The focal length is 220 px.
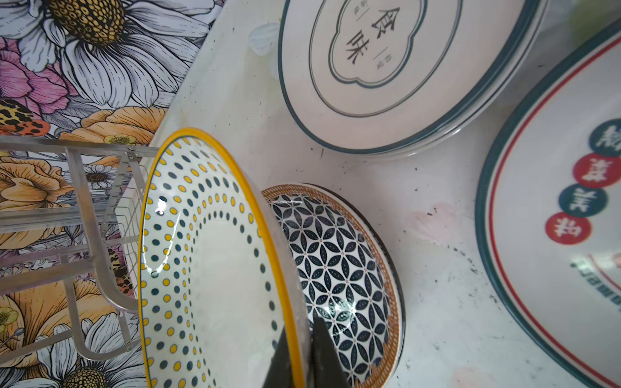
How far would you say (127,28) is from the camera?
1.045 feet

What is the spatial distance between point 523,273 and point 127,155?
0.47 metres

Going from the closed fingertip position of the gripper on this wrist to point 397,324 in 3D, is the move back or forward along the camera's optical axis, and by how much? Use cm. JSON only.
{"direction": "forward", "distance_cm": 6.4}

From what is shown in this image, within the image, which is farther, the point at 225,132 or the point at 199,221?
the point at 225,132

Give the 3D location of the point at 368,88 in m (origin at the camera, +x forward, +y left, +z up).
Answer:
(0.179, -0.052, 0.090)

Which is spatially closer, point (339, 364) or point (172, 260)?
point (339, 364)

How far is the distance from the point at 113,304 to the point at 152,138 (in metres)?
0.42

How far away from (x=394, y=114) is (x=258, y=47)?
210mm

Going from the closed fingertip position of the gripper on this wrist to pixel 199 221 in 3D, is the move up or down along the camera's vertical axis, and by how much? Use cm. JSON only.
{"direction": "up", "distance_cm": 3.9}

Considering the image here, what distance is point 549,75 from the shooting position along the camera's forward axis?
11.7 cm

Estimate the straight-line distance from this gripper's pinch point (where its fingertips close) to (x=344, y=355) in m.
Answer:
0.16

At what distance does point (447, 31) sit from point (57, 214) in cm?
97.2

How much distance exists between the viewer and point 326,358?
2.69 inches

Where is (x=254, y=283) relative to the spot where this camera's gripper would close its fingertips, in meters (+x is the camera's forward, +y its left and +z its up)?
(0.041, 0.030, 0.005)

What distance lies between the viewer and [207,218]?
0.525ft

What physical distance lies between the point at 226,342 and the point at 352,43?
0.788ft

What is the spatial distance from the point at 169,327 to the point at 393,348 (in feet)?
0.61

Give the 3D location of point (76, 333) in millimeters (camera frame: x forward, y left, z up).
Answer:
(417, 438, -229)

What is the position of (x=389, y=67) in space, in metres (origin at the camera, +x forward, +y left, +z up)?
(0.168, -0.066, 0.100)

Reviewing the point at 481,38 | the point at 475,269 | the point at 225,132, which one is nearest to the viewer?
the point at 481,38

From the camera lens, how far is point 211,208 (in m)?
0.15

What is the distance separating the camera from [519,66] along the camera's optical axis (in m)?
0.13

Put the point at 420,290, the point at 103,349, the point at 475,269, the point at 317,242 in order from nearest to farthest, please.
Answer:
1. the point at 475,269
2. the point at 420,290
3. the point at 317,242
4. the point at 103,349

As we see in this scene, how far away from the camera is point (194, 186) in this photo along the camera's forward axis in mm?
159

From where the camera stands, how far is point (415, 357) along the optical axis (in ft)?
0.65

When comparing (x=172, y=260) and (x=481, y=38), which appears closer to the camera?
(x=481, y=38)

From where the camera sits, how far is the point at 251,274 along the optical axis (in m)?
0.14
